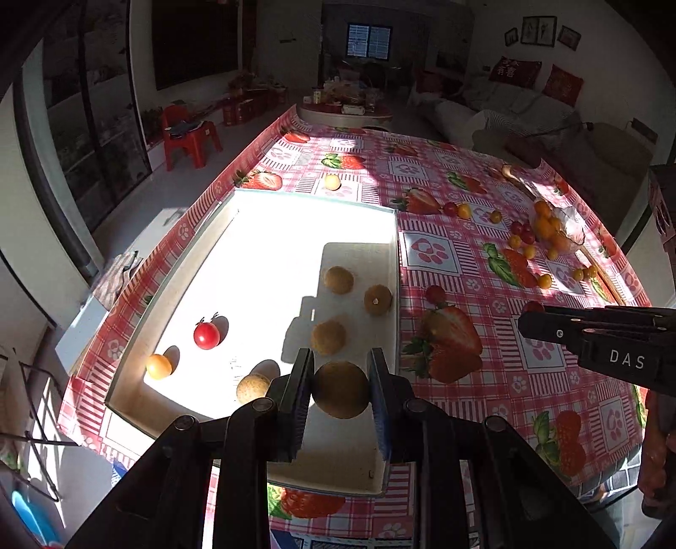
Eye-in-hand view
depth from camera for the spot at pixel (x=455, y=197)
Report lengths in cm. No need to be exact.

about 41 cm

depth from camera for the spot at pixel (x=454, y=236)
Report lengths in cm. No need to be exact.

about 33 cm

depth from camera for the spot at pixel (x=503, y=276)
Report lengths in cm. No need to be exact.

about 29 cm

